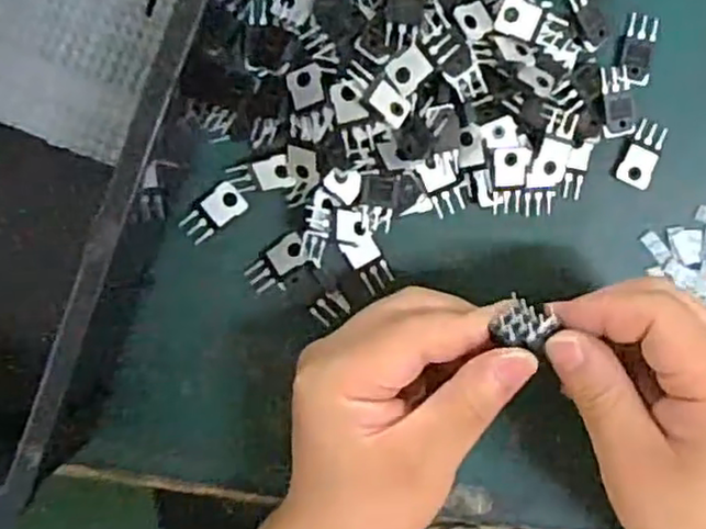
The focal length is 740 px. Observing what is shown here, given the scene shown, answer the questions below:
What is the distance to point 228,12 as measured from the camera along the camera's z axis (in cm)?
34.4

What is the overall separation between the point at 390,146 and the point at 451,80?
0.127ft

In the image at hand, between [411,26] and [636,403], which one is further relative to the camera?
[411,26]

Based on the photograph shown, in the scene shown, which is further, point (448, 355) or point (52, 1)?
point (52, 1)

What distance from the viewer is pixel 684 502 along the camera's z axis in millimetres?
254

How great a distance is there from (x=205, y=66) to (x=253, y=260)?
0.289 feet

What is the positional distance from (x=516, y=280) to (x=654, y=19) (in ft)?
0.444

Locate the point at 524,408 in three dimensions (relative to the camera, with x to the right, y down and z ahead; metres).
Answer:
(0.083, 0.070, 0.352)

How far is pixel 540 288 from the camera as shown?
34.9 cm

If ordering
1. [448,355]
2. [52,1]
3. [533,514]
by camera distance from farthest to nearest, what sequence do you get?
[533,514]
[52,1]
[448,355]

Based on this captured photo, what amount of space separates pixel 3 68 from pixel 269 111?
0.106 meters

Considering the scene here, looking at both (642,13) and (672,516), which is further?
(642,13)

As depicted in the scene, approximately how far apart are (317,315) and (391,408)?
82 mm

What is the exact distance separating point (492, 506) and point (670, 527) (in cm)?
10.6

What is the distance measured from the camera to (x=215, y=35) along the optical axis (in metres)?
0.342

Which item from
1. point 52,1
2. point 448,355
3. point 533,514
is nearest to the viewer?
point 448,355

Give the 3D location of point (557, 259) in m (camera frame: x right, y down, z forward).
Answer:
(0.097, -0.002, 0.345)

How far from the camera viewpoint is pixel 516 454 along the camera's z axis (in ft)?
1.155

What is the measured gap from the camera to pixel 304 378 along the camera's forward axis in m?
0.286

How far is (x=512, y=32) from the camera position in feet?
1.049

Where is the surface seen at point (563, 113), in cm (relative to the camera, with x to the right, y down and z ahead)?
(9.4, -6.8, 32.7)

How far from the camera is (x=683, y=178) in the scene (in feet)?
1.109

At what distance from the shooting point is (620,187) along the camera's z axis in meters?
0.338
